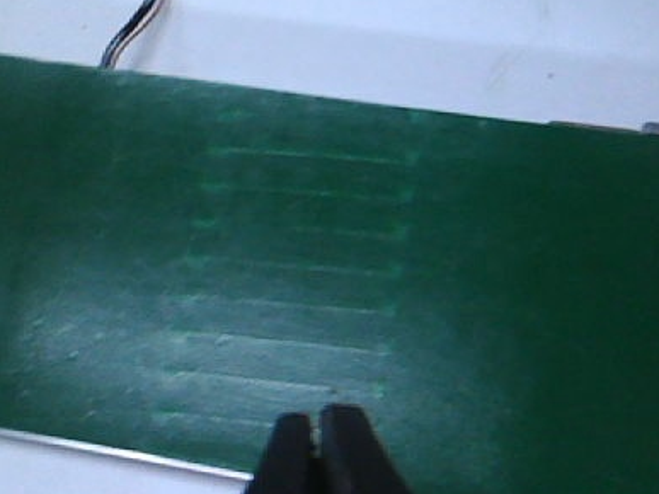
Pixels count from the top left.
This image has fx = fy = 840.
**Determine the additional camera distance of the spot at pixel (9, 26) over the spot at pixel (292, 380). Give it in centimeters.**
13.0 cm

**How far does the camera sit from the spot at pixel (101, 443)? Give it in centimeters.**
28.7 cm

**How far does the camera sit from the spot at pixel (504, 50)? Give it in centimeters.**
39.7 cm

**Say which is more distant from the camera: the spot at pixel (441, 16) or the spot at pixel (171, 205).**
The spot at pixel (441, 16)

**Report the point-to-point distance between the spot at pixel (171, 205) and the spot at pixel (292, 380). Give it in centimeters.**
8.0 cm

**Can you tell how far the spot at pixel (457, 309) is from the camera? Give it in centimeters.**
29.3 cm

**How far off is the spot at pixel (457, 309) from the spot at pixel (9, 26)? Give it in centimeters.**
27.4 cm

